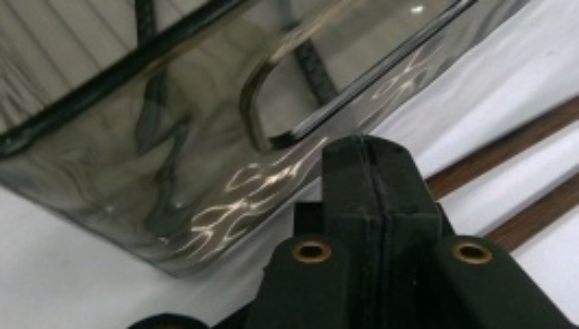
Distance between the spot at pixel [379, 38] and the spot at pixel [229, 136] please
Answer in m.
0.082 meters
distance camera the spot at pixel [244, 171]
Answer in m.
0.096 meters
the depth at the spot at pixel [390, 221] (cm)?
7.5 centimeters
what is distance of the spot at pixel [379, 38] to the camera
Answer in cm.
14.4 centimeters
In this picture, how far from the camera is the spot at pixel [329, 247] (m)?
0.072 meters
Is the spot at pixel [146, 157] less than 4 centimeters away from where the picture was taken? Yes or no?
no
